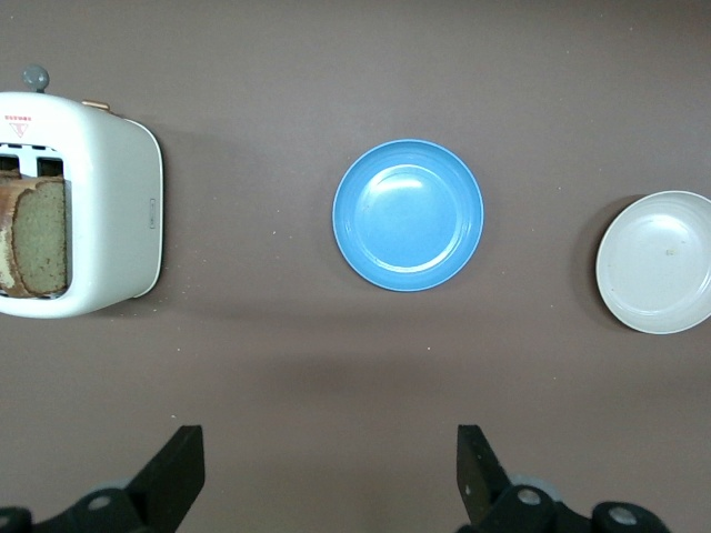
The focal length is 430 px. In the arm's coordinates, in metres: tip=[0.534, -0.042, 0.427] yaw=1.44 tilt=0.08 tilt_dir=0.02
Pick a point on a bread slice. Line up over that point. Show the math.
Bread slice: at (33, 213)
Going straight down, the gripper lands at: (348, 264)
Error right in the image ≈ -0.273 m
Error up in the image ≈ 0.081 m
Image right, in the arm's axes = (cos(yaw), sin(yaw)) = (cos(1.44), sin(1.44)) = (0.130, 0.991)
Image up, in the arm's axes = (-sin(yaw), cos(yaw)) = (-0.991, 0.130)
Move = error right · image right + error up · image up = -0.273 · (0.130, 0.991) + 0.081 · (-0.991, 0.130) = (-0.116, -0.260) m
Goal = tip + move = (0.534, -0.042) + (-0.116, -0.260) = (0.418, -0.302) m
Distance to move = √((-0.116)² + (-0.260)²) = 0.285 m
Lined up already (within 0.02 m)? 0.285 ≥ 0.02, so no
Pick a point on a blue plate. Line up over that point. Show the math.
Blue plate: at (408, 204)
Going straight down, the gripper lands at: (348, 264)
Error right in the image ≈ 0.082 m
Error up in the image ≈ 0.080 m
Image right, in the arm's axes = (cos(yaw), sin(yaw)) = (cos(1.44), sin(1.44)) = (0.130, 0.991)
Image up, in the arm's axes = (-sin(yaw), cos(yaw)) = (-0.991, 0.130)
Move = error right · image right + error up · image up = 0.082 · (0.130, 0.991) + 0.080 · (-0.991, 0.130) = (-0.069, 0.092) m
Goal = tip + move = (0.534, -0.042) + (-0.069, 0.092) = (0.465, 0.050) m
Distance to move = √((-0.069)² + 0.092²) = 0.115 m
Lined up already (within 0.02 m)? 0.115 ≥ 0.02, so no
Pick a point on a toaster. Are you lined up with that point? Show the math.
Toaster: at (104, 154)
Going straight down, the gripper lands at: (348, 264)
Error right in the image ≈ -0.243 m
Error up in the image ≈ 0.137 m
Image right, in the arm's axes = (cos(yaw), sin(yaw)) = (cos(1.44), sin(1.44)) = (0.130, 0.991)
Image up, in the arm's axes = (-sin(yaw), cos(yaw)) = (-0.991, 0.130)
Move = error right · image right + error up · image up = -0.243 · (0.130, 0.991) + 0.137 · (-0.991, 0.130) = (-0.167, -0.223) m
Goal = tip + move = (0.534, -0.042) + (-0.167, -0.223) = (0.367, -0.265) m
Distance to move = √((-0.167)² + (-0.223)²) = 0.279 m
Lined up (within 0.02 m)? 0.279 ≥ 0.02, so no
